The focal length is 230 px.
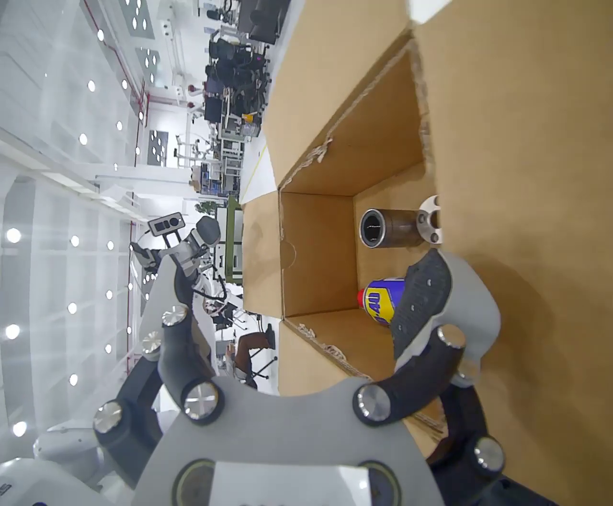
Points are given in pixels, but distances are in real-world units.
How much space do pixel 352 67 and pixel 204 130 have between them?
666.4 cm

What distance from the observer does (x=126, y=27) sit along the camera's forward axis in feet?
14.631

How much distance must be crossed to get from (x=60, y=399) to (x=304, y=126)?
249.48 inches

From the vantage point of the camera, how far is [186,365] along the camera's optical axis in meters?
0.067

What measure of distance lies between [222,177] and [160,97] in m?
2.743

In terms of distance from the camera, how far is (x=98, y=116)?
4.586 meters

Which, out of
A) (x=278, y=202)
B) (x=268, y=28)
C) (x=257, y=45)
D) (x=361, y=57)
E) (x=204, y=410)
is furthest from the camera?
(x=257, y=45)

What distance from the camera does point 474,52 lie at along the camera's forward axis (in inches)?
3.71

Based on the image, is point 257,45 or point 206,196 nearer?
point 257,45

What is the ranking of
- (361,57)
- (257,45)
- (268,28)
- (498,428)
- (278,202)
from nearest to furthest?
(498,428), (361,57), (278,202), (268,28), (257,45)

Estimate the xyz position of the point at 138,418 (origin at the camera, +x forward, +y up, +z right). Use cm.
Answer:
(6.2, -5.1, -4.7)

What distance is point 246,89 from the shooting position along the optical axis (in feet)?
13.806

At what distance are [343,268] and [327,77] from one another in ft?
1.006

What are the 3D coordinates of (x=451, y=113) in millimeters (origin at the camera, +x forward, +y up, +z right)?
(108, 65, 76)

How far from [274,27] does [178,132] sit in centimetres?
388.6

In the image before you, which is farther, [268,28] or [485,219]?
[268,28]

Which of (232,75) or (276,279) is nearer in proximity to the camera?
(276,279)

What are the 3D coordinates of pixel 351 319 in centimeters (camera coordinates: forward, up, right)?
(35.7, -11.8, 8.1)

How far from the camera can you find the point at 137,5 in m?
4.101

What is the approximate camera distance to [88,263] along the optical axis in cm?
476.4

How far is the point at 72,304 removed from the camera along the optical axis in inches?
168.78

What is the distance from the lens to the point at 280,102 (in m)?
0.331
